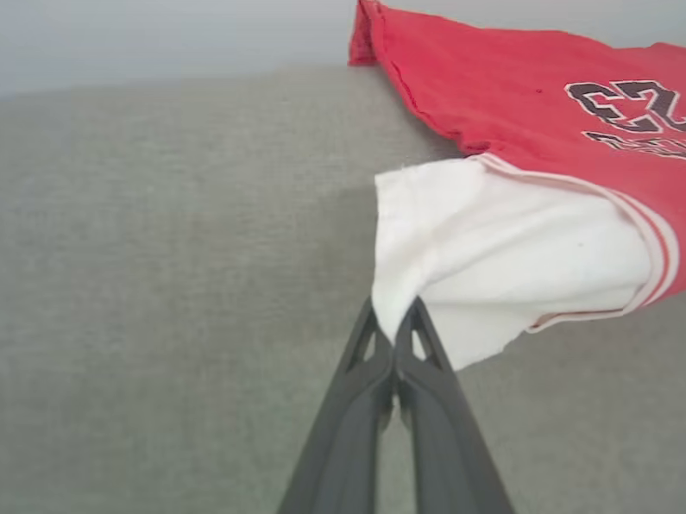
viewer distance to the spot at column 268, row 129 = 0.271 metres
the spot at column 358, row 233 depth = 0.235 metres
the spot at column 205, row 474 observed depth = 0.189 metres
